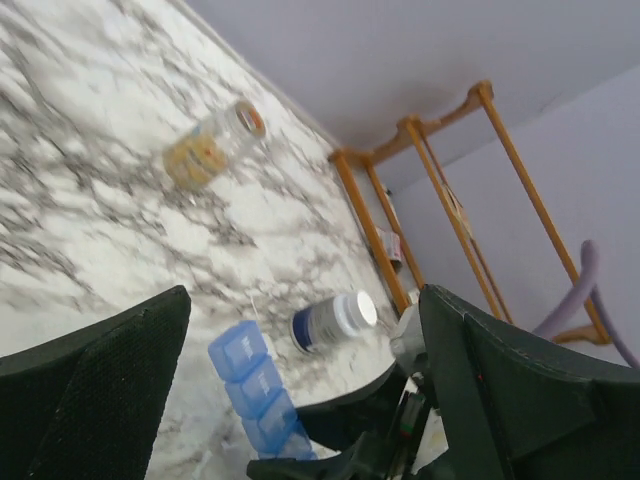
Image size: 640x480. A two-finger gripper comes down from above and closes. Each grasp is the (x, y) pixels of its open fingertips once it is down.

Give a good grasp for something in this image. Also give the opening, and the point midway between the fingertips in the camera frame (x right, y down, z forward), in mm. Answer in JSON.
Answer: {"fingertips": [[203, 106], [249, 166]], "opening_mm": 66, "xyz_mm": [-89, -100, 360]}

